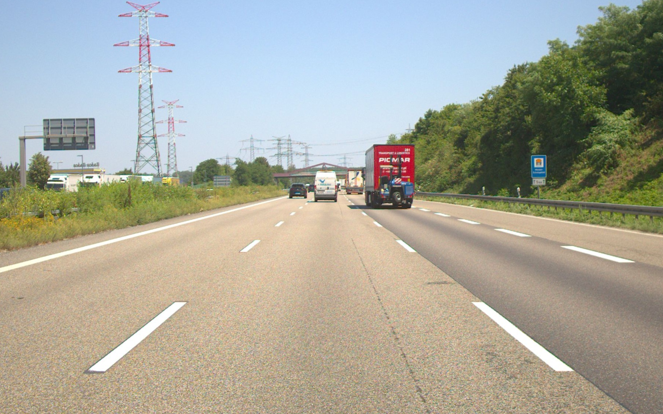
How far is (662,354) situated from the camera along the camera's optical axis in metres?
11.3

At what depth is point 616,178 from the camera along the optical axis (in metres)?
68.9

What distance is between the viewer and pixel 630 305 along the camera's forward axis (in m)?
15.5

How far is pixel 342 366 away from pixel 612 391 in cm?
232

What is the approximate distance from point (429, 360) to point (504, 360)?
0.65m

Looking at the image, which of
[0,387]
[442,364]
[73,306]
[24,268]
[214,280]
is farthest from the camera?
[24,268]

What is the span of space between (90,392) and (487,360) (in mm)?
3518

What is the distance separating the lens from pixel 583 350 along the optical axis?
11458mm

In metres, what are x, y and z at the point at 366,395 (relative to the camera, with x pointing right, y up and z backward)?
(0.25, -1.34, -9.09)

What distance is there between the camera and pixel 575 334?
12725mm

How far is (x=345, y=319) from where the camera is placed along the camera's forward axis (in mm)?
14145

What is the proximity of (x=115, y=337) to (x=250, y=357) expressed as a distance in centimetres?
201

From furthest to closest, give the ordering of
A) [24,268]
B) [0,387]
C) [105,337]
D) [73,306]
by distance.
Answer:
[24,268] → [73,306] → [105,337] → [0,387]

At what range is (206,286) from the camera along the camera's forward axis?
1840 centimetres

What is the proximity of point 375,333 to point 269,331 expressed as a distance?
1.11m

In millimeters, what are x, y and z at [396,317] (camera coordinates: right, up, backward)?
(739, -1241, -14389)

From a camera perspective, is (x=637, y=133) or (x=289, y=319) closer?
(x=289, y=319)

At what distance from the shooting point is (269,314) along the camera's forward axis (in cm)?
1461

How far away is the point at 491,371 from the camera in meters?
10.4

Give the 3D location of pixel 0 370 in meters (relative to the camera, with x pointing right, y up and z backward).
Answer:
(-2.67, -1.31, -10.25)

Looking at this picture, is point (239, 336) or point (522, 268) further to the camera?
point (522, 268)

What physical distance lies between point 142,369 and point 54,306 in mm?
5593

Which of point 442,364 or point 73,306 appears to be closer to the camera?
point 442,364
